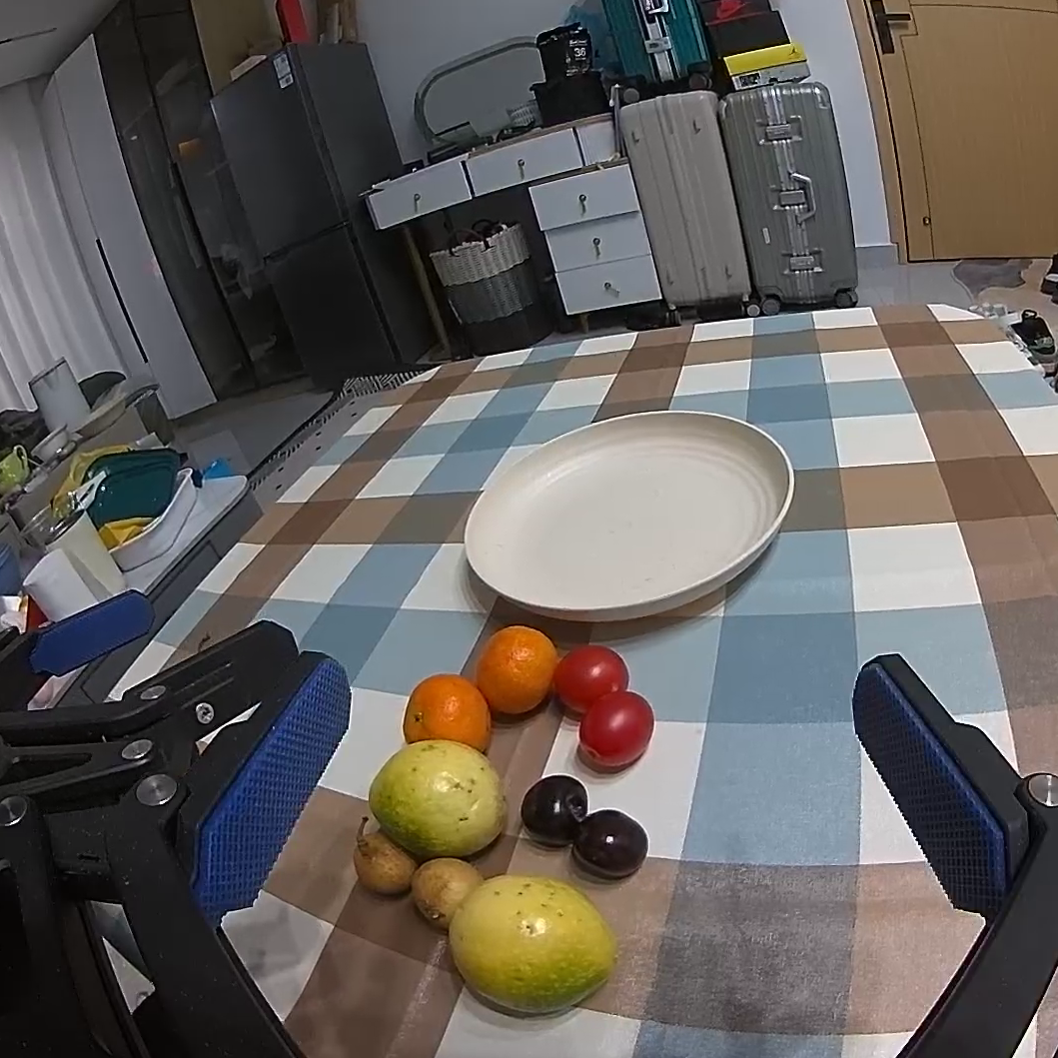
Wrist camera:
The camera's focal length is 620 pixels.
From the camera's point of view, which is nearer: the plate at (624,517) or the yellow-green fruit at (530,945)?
The yellow-green fruit.
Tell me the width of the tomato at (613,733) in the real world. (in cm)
2.9 centimeters.
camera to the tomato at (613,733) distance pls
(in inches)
8.9 inches.
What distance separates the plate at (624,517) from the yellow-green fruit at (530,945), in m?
0.270 meters.
